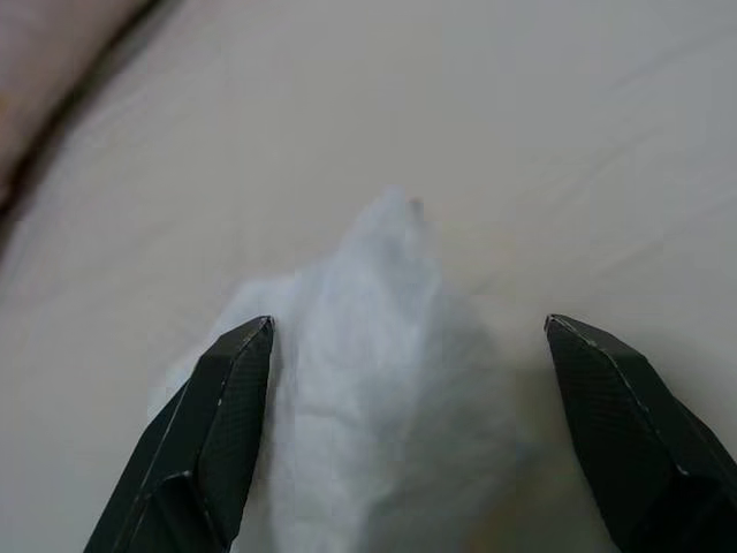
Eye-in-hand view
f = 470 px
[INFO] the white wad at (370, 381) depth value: 9 cm
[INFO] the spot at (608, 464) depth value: 8 cm
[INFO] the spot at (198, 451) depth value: 7 cm
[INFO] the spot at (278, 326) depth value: 11 cm
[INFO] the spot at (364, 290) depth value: 10 cm
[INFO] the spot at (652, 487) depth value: 7 cm
